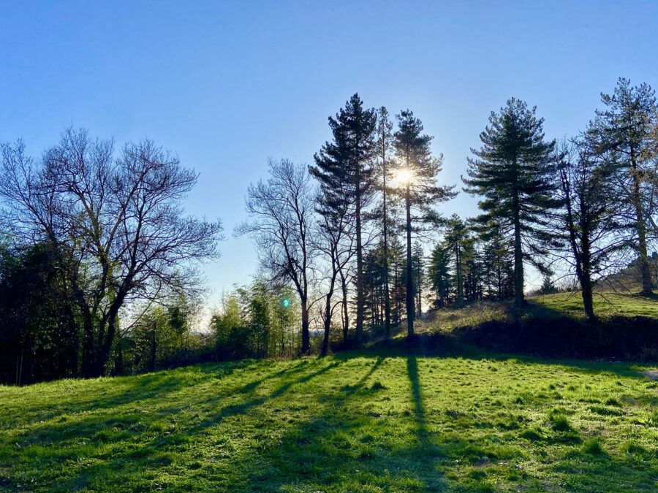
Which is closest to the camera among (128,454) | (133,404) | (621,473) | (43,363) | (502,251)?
(621,473)

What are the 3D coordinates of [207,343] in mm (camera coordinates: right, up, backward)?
(-11518, -9223, -41228)

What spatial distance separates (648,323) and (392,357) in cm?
1345

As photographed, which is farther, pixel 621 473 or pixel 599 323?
pixel 599 323

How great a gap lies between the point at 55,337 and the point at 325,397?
56.8ft

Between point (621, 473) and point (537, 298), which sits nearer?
point (621, 473)

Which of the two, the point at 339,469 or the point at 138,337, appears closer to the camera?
the point at 339,469

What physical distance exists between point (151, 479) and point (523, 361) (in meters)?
18.5

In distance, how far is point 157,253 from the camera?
2247cm

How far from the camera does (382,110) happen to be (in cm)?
3004

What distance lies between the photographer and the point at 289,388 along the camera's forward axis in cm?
1292

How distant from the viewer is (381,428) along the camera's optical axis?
845 cm

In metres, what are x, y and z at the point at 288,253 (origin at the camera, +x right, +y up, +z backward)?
(-2.51, -0.41, -26.93)

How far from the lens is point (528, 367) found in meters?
18.1

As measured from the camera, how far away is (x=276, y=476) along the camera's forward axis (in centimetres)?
607

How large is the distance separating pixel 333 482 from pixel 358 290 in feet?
74.4

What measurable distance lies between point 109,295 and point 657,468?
23.7m

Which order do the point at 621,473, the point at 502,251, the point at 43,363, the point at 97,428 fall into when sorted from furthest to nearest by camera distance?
the point at 502,251, the point at 43,363, the point at 97,428, the point at 621,473

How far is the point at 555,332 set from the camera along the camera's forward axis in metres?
24.5

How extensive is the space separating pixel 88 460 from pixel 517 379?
13032 millimetres

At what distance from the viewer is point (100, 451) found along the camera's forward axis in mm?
6989

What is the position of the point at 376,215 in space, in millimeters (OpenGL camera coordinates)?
(3218, 2133, -29303)

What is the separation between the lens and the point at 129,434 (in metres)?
7.96
